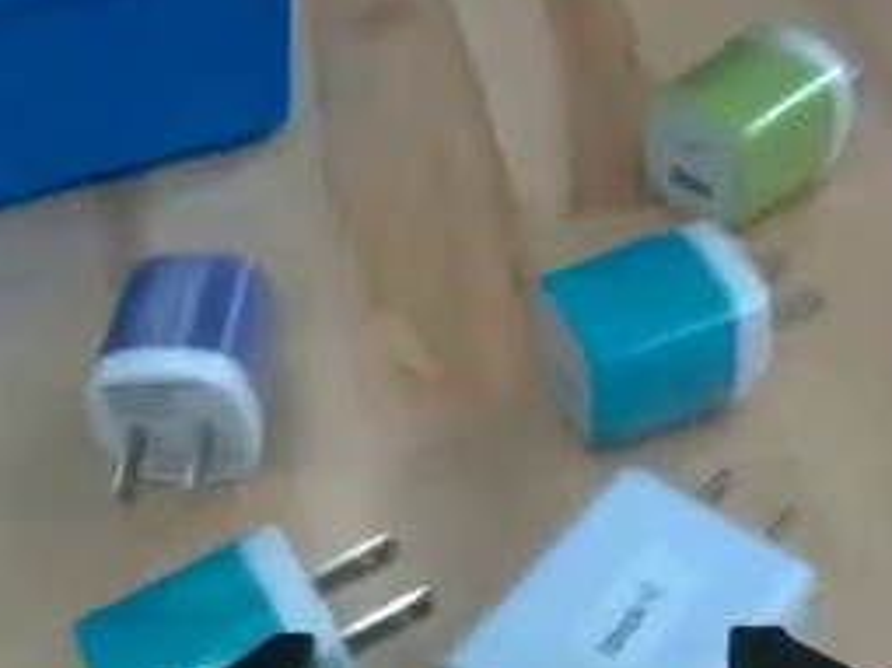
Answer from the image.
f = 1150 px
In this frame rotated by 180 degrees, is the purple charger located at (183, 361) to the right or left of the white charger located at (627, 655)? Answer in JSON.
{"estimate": "right"}
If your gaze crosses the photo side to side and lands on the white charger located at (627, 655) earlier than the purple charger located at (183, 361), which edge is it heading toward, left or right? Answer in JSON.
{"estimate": "left"}
